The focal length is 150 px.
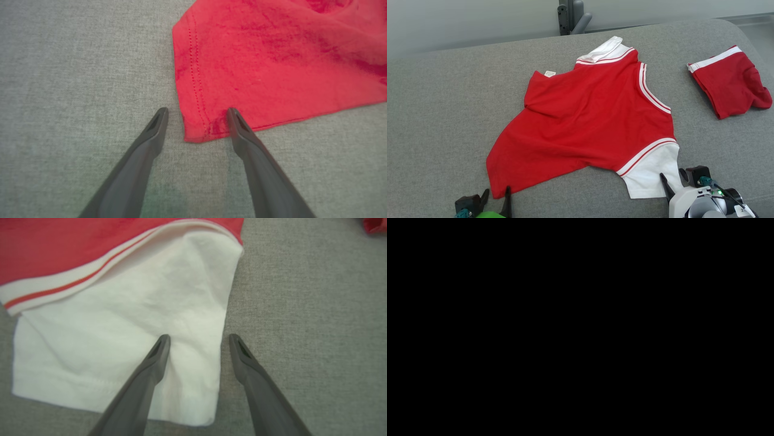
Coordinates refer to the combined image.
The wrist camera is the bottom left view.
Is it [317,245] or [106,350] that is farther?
[317,245]

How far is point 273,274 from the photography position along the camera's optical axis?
10.3cm

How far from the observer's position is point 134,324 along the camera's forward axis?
9.5 cm

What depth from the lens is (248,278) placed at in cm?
10.2

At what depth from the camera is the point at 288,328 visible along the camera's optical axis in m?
0.094

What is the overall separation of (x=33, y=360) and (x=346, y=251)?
237 millimetres

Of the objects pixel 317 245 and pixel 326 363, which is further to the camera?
pixel 317 245

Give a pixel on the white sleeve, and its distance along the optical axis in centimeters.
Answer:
(121, 324), 9.4 centimeters

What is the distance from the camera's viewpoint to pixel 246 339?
0.092 metres

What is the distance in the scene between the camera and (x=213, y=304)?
96 millimetres

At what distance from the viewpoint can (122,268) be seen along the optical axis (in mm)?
103

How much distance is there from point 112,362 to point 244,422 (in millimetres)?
83

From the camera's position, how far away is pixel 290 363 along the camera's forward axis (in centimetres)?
8.8

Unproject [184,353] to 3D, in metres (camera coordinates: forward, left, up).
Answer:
(0.090, 0.005, -0.016)

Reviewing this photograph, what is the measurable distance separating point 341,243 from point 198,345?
0.460ft

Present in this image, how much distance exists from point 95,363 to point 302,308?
0.135 m

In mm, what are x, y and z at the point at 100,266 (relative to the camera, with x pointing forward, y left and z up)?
(103, 65, 42)
